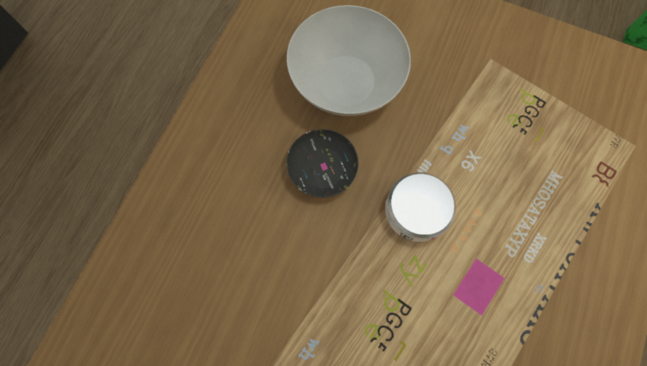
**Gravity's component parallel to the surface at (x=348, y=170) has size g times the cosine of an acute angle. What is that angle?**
Roughly 55 degrees.

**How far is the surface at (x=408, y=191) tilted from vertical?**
Roughly 90 degrees.

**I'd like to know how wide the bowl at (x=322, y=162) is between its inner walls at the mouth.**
Roughly 92 mm.

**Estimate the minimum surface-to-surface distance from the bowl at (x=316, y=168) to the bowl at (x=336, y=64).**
Roughly 22 mm.

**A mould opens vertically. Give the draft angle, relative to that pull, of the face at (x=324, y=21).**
Roughly 25 degrees.

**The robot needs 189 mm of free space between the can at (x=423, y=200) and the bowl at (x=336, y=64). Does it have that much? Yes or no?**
No.

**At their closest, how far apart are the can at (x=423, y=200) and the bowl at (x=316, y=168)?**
Roughly 48 mm.

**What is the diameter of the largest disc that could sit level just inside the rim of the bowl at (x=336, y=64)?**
Roughly 159 mm.

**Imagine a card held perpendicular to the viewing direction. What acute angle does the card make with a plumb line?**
Roughly 73 degrees.

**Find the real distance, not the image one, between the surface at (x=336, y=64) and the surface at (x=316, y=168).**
Roughly 161 mm.

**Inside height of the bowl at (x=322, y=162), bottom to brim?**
Roughly 21 mm.

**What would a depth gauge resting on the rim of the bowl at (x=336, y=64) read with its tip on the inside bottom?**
Roughly 59 mm.

